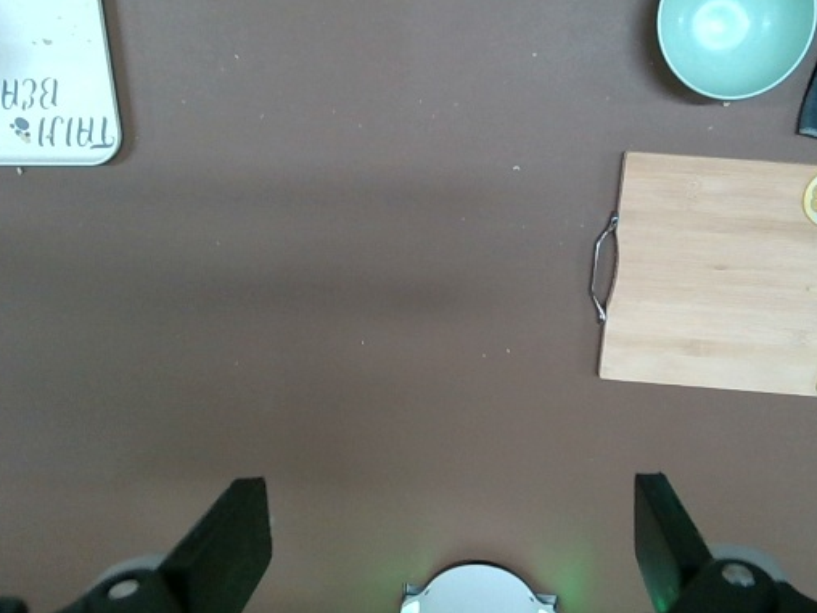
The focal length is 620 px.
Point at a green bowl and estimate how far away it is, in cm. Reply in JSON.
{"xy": [738, 7], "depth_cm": 56.0}
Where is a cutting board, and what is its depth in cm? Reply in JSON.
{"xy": [732, 288], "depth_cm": 62.6}
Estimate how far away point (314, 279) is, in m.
0.659
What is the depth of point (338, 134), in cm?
61.9
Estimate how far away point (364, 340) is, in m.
0.673
